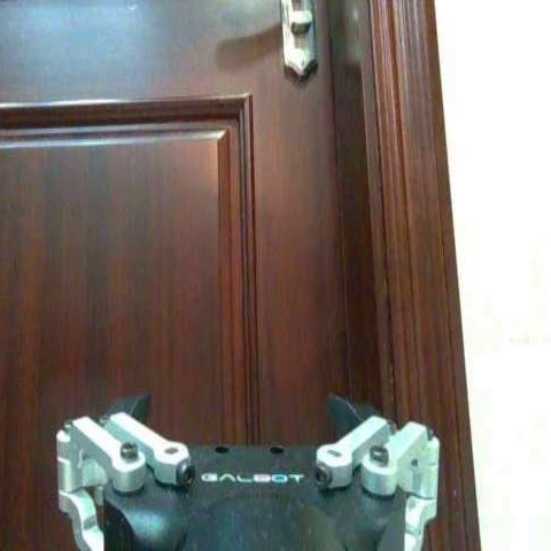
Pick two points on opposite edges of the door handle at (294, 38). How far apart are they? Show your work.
Actual size ≈ 4.3 cm
Edge pixels: (283, 39), (315, 38)
Size in the image = √((315 − 283)² + (39 − 38)²) = 32 px
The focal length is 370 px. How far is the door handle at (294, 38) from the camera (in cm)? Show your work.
Distance from the camera = focal length × actual size / size in the image = 370 × 4.3 / 32 = 49.7 cm
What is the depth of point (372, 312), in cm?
41.7
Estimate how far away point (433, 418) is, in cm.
36.0
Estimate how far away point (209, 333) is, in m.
0.48
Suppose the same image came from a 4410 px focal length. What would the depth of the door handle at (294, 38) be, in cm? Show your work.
Distance from the camera = focal length × actual size / size in the image = 4410 × 4.3 / 32 = 592.6 cm
